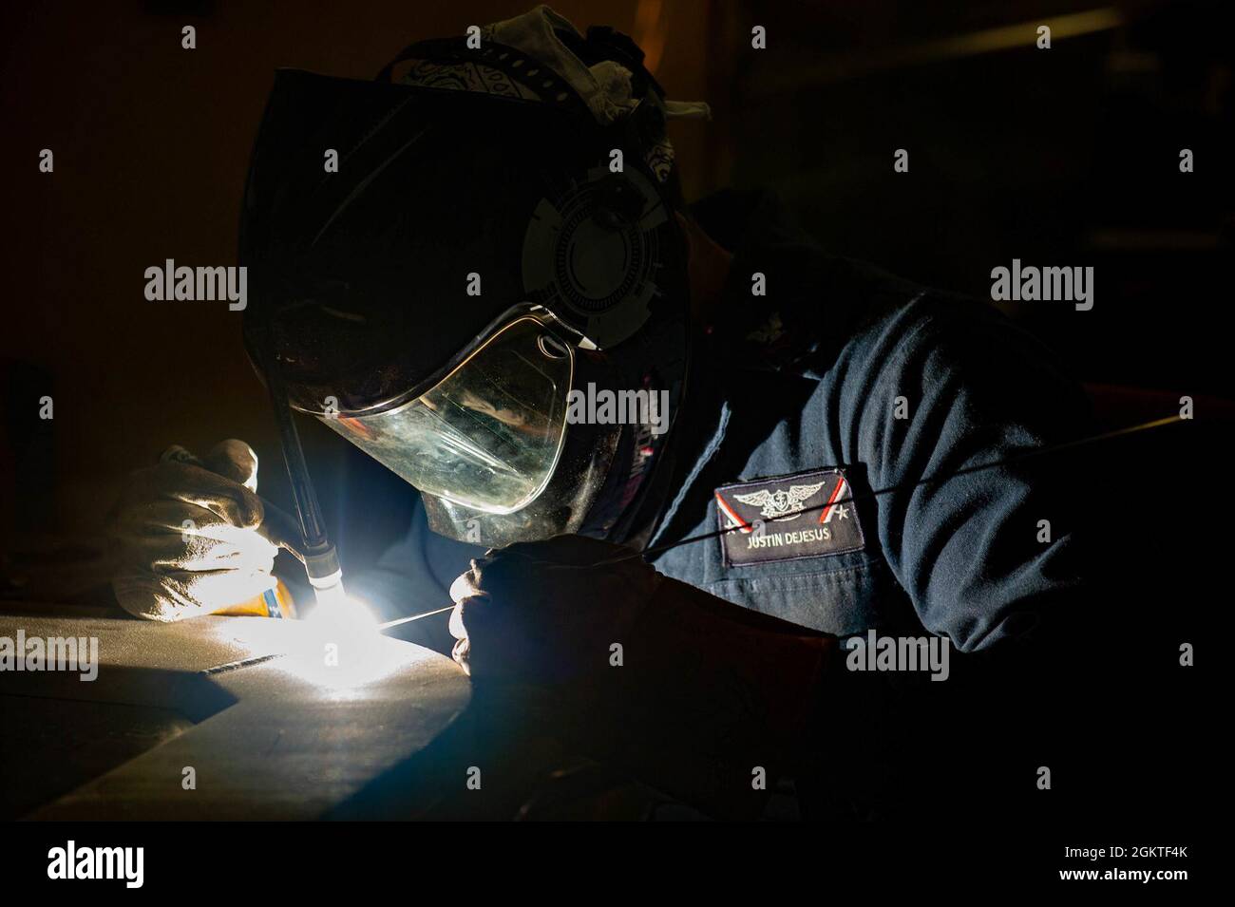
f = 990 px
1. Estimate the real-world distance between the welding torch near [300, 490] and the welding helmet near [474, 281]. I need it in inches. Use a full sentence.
Going straight from the welding torch near [300, 490] to the welding helmet near [474, 281] covers 6.8 inches.
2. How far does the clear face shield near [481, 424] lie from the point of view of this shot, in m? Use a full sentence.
The camera sees the clear face shield near [481, 424] at a depth of 0.682 meters.
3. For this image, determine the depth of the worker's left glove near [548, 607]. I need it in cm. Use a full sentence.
Relative to the camera, the worker's left glove near [548, 607] sits at a depth of 59.2 centimeters.
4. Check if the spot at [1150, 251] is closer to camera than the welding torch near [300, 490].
No
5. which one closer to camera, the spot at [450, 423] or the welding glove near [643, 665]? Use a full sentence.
Comparing how far the spot at [450, 423] and the welding glove near [643, 665] are from the camera, the nearer is the welding glove near [643, 665].
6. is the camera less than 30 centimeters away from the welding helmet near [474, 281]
No
